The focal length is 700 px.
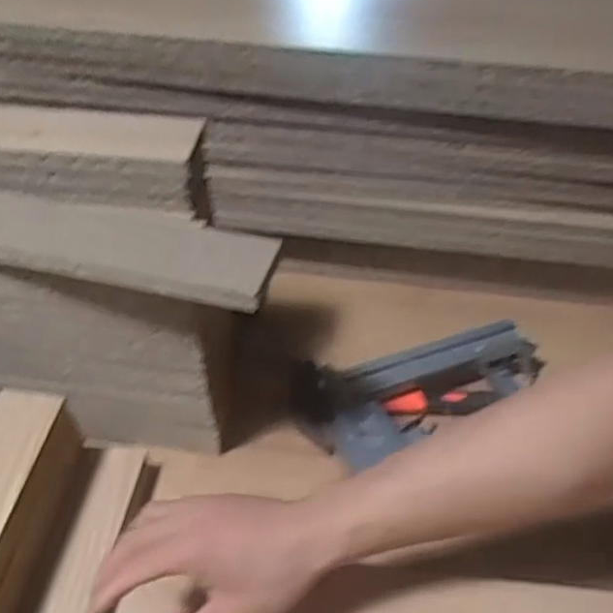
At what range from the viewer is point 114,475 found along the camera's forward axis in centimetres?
60.9

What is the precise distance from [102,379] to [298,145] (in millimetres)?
287

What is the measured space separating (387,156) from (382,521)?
1.240 ft

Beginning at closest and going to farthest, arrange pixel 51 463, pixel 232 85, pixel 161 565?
1. pixel 161 565
2. pixel 51 463
3. pixel 232 85

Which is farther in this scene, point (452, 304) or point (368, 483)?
point (452, 304)

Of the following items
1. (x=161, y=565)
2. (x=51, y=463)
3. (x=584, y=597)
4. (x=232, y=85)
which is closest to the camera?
(x=161, y=565)

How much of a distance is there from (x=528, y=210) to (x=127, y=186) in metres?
0.380

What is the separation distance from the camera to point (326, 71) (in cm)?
61.8

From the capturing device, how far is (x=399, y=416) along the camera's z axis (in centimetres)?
67.0

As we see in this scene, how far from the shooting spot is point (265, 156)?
0.703m

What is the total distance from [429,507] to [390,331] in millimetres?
418

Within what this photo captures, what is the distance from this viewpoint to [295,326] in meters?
0.762

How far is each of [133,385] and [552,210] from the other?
16.63 inches

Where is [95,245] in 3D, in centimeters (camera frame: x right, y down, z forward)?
(-14.4, -4.1, 48.6)

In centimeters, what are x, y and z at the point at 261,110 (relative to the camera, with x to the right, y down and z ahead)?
(-4.1, -17.8, 66.7)

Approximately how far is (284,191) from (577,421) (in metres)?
0.414

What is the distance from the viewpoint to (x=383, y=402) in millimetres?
664

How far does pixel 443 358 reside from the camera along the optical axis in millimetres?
676

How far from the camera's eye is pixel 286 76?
63.1 centimetres

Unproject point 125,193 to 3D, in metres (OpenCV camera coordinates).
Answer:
(-0.132, -0.082, 0.525)

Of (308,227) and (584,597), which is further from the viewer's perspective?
(308,227)

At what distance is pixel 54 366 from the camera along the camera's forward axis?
58.8cm
